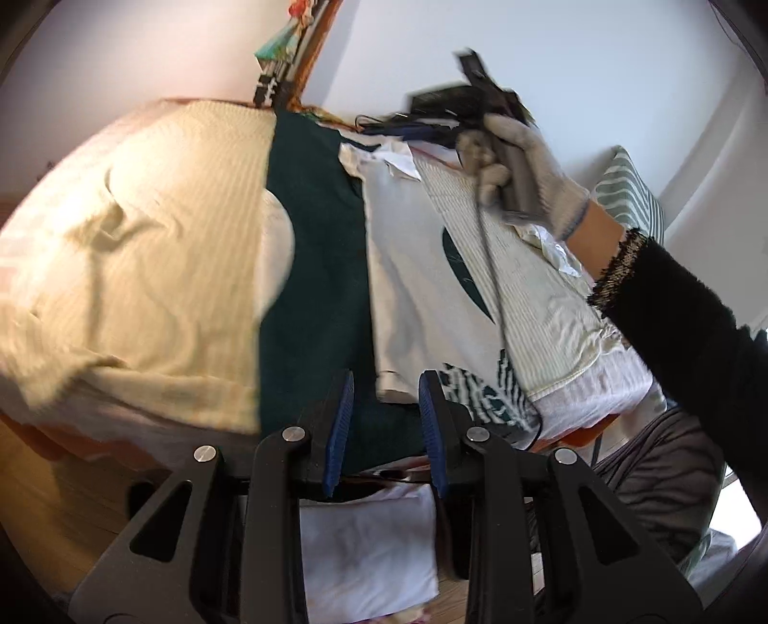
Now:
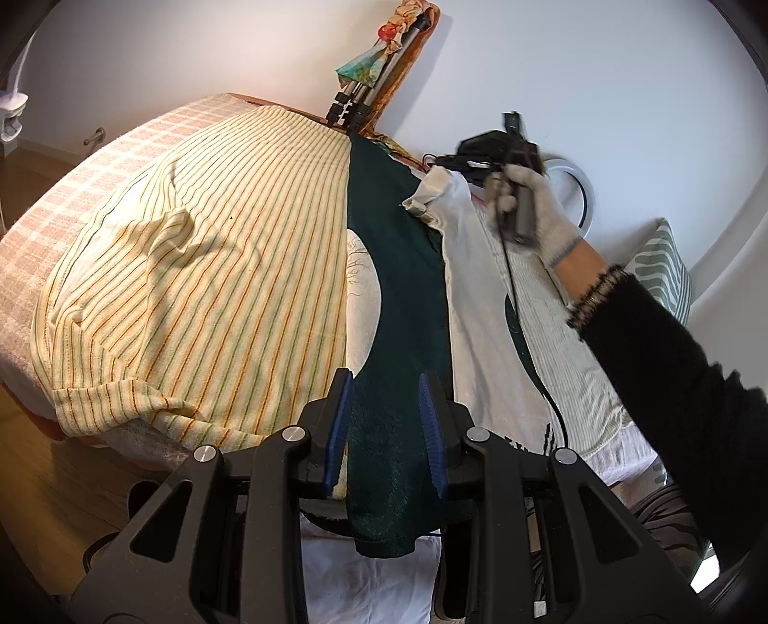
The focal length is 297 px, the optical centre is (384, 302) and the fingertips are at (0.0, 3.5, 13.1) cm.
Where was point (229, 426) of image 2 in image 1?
[150, 371]
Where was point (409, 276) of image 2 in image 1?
[325, 220]
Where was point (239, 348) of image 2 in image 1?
[162, 305]
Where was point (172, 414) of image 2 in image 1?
[101, 367]
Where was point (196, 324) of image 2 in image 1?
[125, 293]
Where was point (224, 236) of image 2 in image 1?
[151, 218]
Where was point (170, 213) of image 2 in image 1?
[104, 209]
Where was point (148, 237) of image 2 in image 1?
[86, 233]
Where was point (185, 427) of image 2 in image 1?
[111, 376]
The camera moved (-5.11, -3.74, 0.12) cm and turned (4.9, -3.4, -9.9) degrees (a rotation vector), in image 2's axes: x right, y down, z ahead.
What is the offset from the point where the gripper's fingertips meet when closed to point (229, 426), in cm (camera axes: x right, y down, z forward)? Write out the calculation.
In image 1: (150, 371)
Lens distortion: too large to triangulate
Depth by eye ≈ 13.4 cm
Right of the camera ≈ -8.4 cm
Down from the camera ≈ 6.7 cm
Offset = (right, down, depth) - fingertips = (-8.4, 6.7, 13.4) - (0.0, 3.5, 13.1) = (-8.4, 3.2, 0.3) cm
Between the fingers? no
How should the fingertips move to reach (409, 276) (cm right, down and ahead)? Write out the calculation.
In image 1: (325, 220)
Lens distortion: small
Without the rotation = (325, 220) rotated by (-4.9, 3.4, 9.9) degrees = (356, 240)
Parallax in x = 356 - 409 = -53 px
Pixels from centre = 356 - 384 = -28 px
Depth = (focal length · move right - pixels from centre · move ahead) / parallax = (297 · (-5.11) - (-28) · 0.12) / (-53) = (-1517.67 - (-3.36)) / (-53) = -1514.31 / (-53) = 28.6 cm
Right of the camera = (x - centre x) · depth / focal length = (409 - 384) · 28.6 / 297 = 2.4 cm
Down from the camera = (y - centre y) · depth / focal length = (276 - 302) · 28.6 / 297 = -2.5 cm
Offset = (right, down, depth) - fingertips = (2.4, -2.5, 28.6) - (0.0, 3.5, 13.1) = (2.4, -6.0, 15.5) cm
Between the fingers? no
